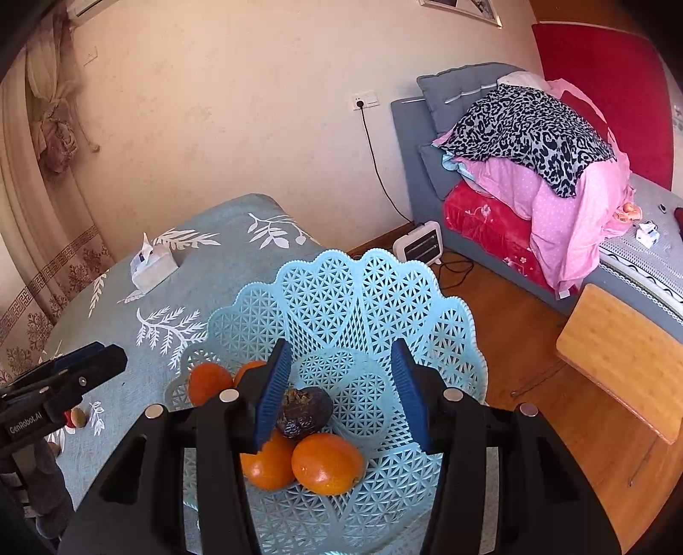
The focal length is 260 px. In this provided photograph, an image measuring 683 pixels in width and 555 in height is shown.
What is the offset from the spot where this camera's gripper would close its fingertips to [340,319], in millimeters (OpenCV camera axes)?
(1, -4, 87)

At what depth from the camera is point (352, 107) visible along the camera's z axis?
3.929ft

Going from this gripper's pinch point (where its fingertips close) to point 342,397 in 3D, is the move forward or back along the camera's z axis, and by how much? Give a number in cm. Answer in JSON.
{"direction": "forward", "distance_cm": 4.2}

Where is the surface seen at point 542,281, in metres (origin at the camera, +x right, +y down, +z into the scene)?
(0.872, 0.008, 0.877)

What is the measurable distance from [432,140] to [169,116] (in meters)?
1.393

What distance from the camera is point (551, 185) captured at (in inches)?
26.47

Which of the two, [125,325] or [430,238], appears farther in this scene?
[430,238]

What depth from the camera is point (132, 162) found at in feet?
2.805

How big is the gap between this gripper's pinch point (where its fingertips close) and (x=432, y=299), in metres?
0.065

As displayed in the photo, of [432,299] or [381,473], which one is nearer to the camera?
[381,473]

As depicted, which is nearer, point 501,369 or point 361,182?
point 501,369

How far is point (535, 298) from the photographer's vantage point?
39.61 inches

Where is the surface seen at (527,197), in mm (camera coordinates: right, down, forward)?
(762, -334, 821)

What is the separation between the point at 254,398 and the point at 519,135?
121.1 cm

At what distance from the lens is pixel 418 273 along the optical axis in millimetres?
162

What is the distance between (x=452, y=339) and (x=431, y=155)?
1.382m

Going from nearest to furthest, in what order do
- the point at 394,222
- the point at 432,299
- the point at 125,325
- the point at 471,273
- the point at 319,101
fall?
the point at 432,299 < the point at 125,325 < the point at 319,101 < the point at 471,273 < the point at 394,222

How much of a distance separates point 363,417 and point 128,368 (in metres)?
0.322

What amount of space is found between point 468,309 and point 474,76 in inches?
71.43

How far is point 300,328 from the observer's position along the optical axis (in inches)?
8.91

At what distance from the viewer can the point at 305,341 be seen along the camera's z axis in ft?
0.726

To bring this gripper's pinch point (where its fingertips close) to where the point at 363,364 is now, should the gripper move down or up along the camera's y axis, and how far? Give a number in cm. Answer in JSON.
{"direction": "down", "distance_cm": 2.6}

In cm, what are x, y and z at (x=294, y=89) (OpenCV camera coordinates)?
(-21.8, -94.0, 103.9)

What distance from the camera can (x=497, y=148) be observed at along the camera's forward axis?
2.933 ft

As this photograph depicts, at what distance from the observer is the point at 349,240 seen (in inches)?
61.79

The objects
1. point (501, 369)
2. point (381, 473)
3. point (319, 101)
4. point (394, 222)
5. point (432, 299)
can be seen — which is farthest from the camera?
point (394, 222)

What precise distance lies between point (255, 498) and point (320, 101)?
145.5cm
